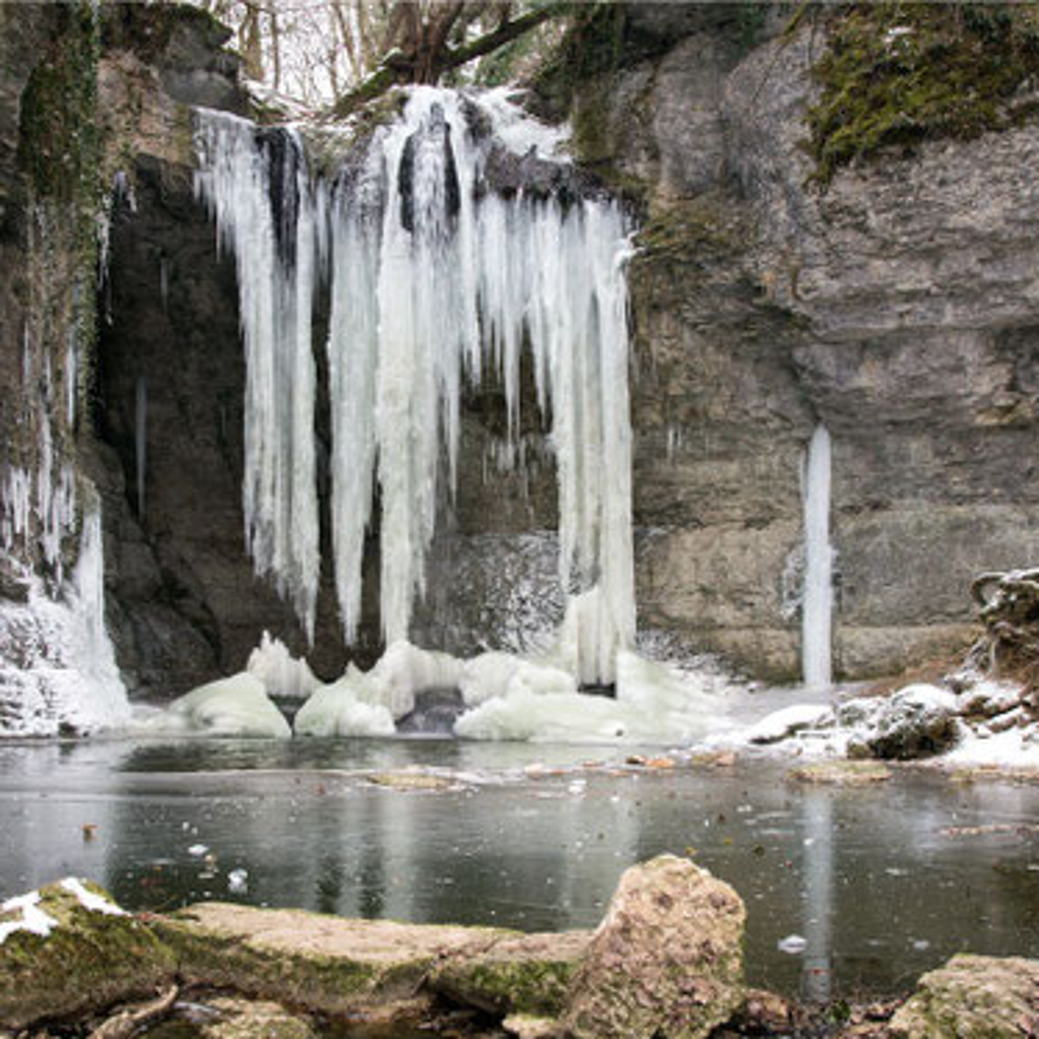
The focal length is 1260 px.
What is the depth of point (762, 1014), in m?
3.12
